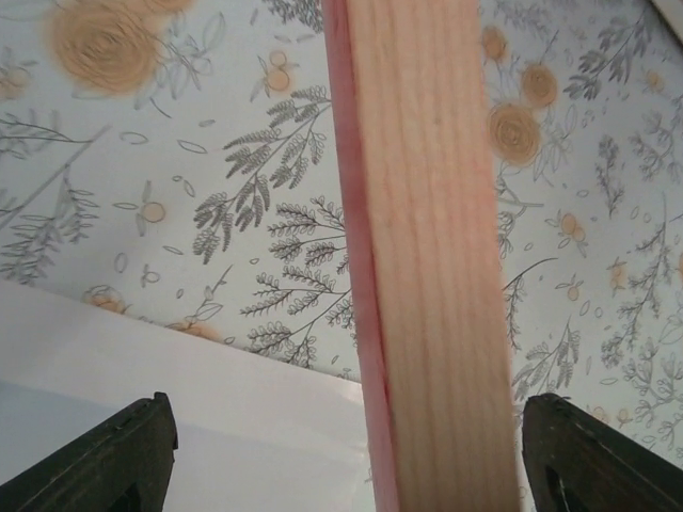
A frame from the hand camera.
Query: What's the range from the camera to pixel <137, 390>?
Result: Roughly 19.1 cm
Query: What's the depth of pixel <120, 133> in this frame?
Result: Roughly 20.0 cm
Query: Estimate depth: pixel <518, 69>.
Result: Roughly 28.1 cm
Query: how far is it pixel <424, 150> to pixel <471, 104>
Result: Roughly 1.0 cm
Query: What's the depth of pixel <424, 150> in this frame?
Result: Roughly 6.1 cm
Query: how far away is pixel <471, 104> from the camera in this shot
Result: Roughly 6.3 cm
